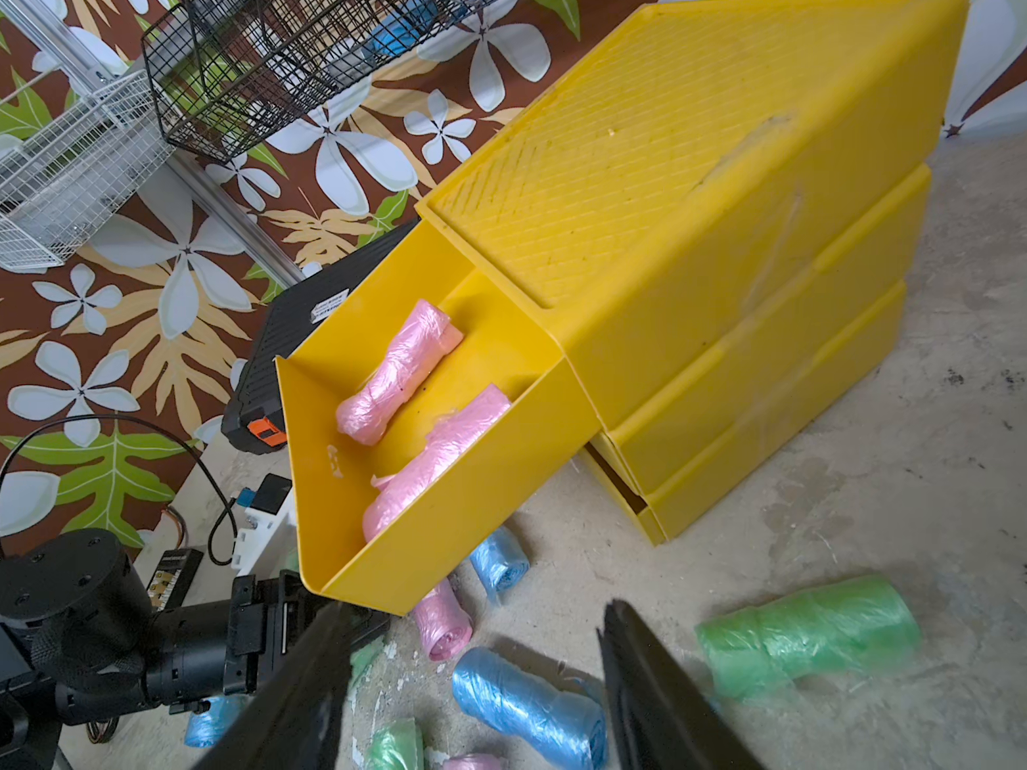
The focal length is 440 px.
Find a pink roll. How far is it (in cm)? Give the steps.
Pixel: (426, 338)
Edges: (351, 437), (444, 314)
Size in pixels = √((444 - 351)² + (437 - 314)²) = 154 px
Actual size ≈ 9.9 cm
Depth = focal length · actual size / size in pixels = 440 · 9.9 / 154 = 28.3 cm
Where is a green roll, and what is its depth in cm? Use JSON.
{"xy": [846, 626], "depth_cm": 22.6}
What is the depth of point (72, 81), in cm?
65.6
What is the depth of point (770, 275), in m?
0.20
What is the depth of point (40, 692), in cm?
26.3
